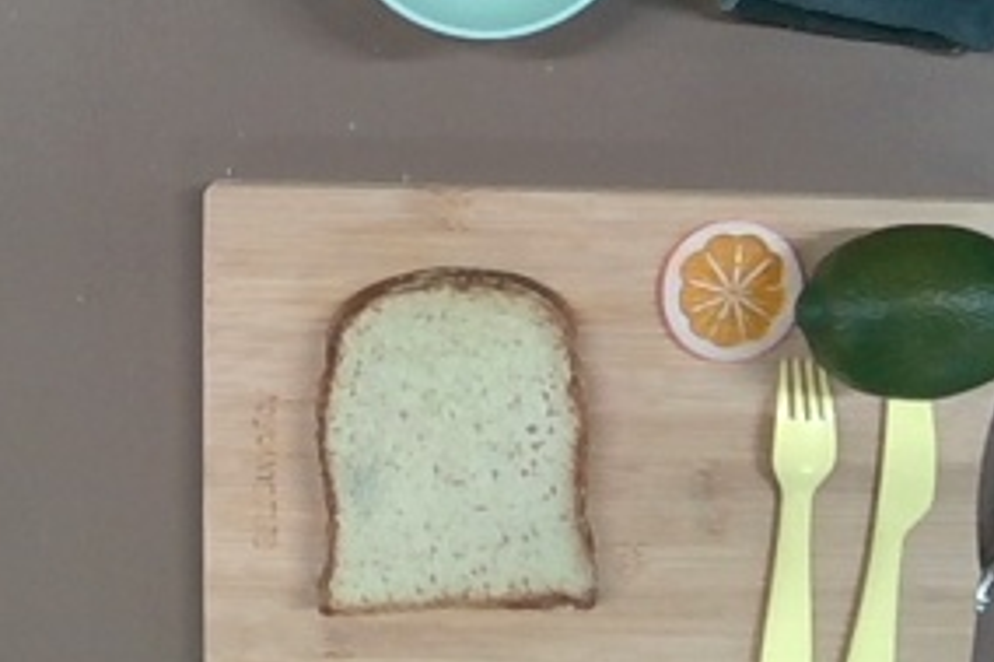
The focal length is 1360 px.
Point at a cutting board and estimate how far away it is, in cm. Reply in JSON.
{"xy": [673, 422], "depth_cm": 56.2}
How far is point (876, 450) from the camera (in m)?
0.56
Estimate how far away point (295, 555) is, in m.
0.58
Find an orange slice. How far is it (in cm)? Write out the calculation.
Position in the image: (729, 288)
Edge pixels: (729, 222), (729, 359)
Apparent size = 359 − 222 = 137 px
Real size ≈ 5.6 cm
Depth = focal length × real size ÷ apparent size = 1360 × 5.6 ÷ 137 = 55.6 cm
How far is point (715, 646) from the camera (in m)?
0.58
